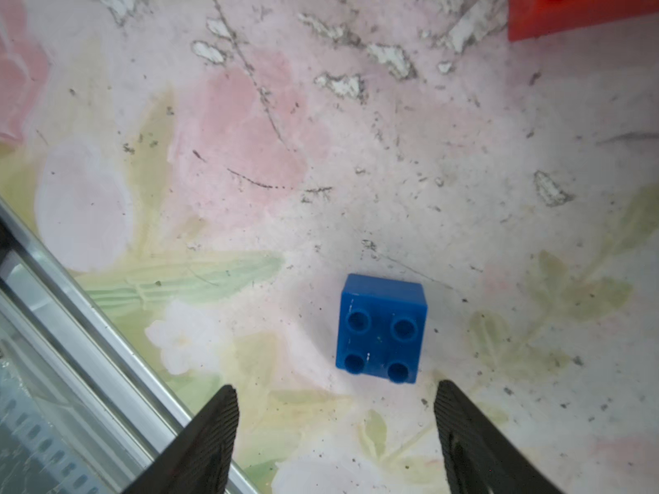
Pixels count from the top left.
Depth to the dark blue square brick at x=382, y=329, please. 10.2 centimeters
Measure the width of the dark blue square brick at x=382, y=329 from the image. 3.1 centimeters
